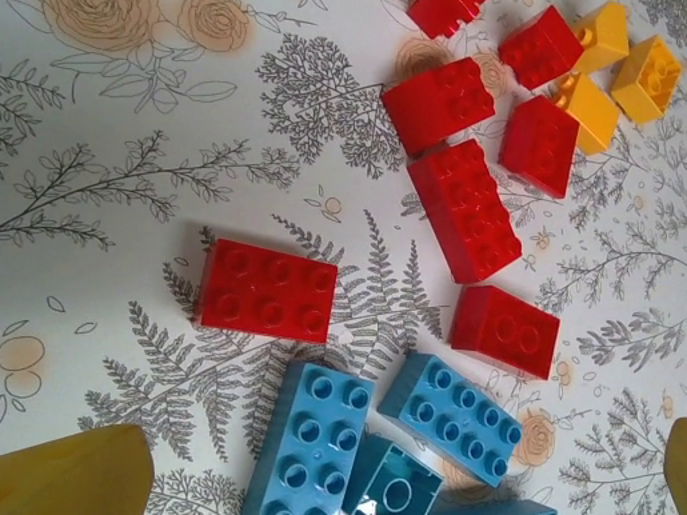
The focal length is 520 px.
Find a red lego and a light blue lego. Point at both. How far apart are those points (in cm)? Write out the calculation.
Red lego: at (264, 292), depth ~ 19.2 cm
Light blue lego: at (391, 490), depth ~ 21.3 cm
Offset across the image ~ 9.5 cm
Depth offset = 21.3 - 19.2 = 2.1 cm
Straight-line distance = sqrt(offset across the image**2 + depth offset**2) = sqrt(9.5**2 + 2.1**2) = 9.7 cm
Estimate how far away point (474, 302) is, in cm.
24.9
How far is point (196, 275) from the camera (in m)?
0.199
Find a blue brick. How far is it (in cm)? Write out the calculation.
Position in the image: (296, 487)
Opposite edges: (262, 445), (351, 470)
Size in pixels = sqrt((351 - 262)**2 + (470 - 445)**2) = 92 px
Real size ~ 3.5 cm
Distance from the camera = focal length * real size / size in pixels = 520 * 3.5 / 92 = 19.8 cm
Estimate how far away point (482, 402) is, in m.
0.237
